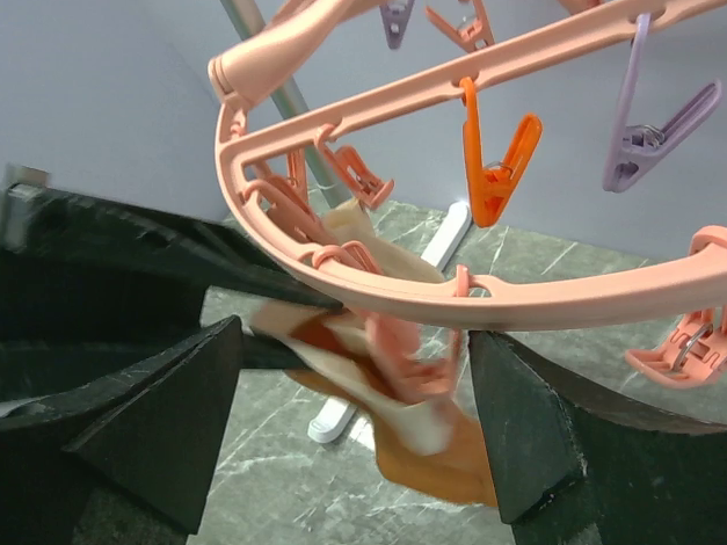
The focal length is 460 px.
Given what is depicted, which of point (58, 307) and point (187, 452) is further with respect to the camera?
point (58, 307)

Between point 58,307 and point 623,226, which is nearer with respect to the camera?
point 58,307

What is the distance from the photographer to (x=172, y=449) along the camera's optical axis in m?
0.10

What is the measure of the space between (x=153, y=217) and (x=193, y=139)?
28.94 inches

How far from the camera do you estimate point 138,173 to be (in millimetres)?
779

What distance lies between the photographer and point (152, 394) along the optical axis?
0.09 metres

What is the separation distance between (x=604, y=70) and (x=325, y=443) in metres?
0.48

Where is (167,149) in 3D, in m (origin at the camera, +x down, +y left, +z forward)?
(-0.219, 0.347, 0.807)

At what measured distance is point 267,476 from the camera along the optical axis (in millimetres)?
547

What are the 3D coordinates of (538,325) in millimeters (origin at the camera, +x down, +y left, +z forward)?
(15, -49, 126)

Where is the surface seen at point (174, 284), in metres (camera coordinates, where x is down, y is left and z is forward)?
(0.006, 0.088, 0.212)

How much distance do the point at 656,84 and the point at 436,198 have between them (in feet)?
1.11

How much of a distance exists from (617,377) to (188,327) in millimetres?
428

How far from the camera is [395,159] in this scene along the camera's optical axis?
2.176 feet

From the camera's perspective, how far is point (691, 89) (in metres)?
0.36

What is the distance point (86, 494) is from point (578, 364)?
1.638 feet

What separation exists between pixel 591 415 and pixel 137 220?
6.23 inches

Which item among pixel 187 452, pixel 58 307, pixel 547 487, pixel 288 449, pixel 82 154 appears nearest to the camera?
pixel 547 487

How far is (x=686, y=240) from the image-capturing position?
0.48 m

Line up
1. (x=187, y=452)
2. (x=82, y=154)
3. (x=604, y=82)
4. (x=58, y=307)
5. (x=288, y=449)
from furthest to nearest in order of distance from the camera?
1. (x=82, y=154)
2. (x=288, y=449)
3. (x=604, y=82)
4. (x=58, y=307)
5. (x=187, y=452)

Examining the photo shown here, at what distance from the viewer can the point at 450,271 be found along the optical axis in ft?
2.03

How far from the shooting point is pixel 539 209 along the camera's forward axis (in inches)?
22.33

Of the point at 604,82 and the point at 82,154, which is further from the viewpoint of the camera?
the point at 82,154
